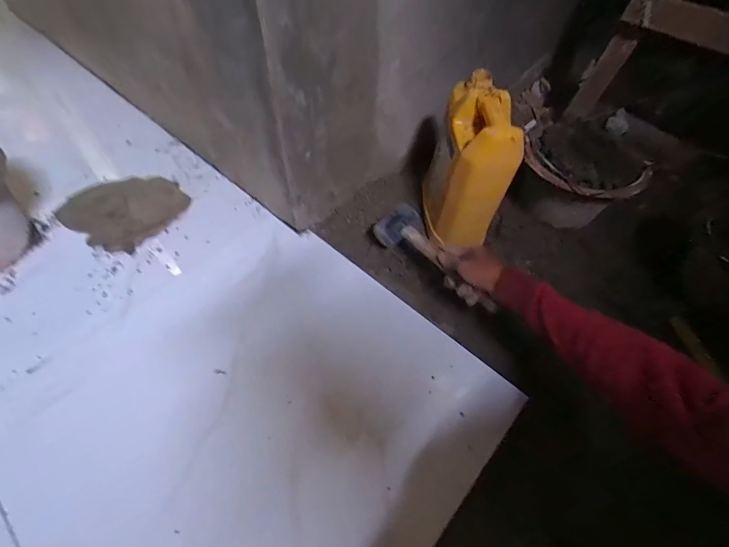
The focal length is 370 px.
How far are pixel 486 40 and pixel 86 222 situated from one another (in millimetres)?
1060

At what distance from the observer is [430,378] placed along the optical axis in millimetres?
582

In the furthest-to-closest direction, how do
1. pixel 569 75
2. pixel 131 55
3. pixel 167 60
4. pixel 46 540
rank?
pixel 569 75
pixel 131 55
pixel 167 60
pixel 46 540

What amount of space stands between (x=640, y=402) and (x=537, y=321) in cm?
13.7

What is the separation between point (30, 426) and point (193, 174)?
551 millimetres

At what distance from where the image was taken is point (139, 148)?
895 mm

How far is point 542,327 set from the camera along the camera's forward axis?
479 millimetres

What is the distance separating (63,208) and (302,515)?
2.507 ft

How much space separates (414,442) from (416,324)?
18.4 centimetres

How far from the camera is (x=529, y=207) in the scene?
2.907 feet

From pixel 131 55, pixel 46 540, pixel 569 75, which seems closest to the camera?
pixel 46 540

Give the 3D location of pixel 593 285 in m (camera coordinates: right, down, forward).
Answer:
(0.509, 0.026, 0.817)

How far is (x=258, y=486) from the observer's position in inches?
19.65

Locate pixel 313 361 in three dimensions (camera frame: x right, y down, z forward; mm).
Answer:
(-80, 139, 582)

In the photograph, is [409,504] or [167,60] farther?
[167,60]

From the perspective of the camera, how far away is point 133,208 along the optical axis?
29.10 inches

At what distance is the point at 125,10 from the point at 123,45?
0.433 feet

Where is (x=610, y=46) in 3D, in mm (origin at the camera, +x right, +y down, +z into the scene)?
(624, -575, 933)

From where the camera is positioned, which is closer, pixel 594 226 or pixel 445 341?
pixel 445 341

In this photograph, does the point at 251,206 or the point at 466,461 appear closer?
the point at 466,461

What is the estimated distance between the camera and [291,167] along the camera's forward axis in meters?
0.610

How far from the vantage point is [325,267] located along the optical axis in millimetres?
677

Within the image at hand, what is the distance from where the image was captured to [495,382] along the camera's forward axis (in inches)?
22.67
